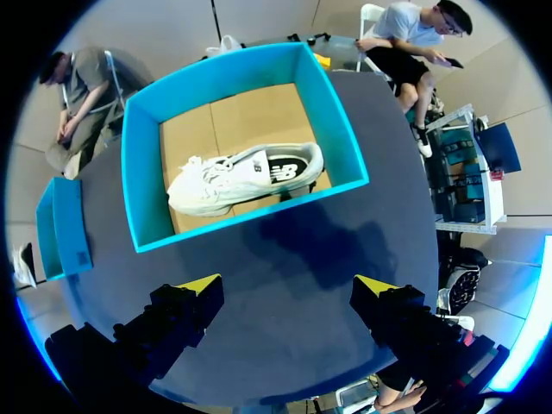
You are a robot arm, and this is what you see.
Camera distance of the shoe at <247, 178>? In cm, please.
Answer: roughly 26.1cm
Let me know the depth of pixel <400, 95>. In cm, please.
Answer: roughly 77.3cm
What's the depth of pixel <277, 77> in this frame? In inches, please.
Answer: roughly 13.1in
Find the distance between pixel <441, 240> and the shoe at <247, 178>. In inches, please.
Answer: roughly 62.9in
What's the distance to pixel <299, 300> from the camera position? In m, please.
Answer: roughly 0.372m
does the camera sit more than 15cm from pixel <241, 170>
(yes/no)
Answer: yes
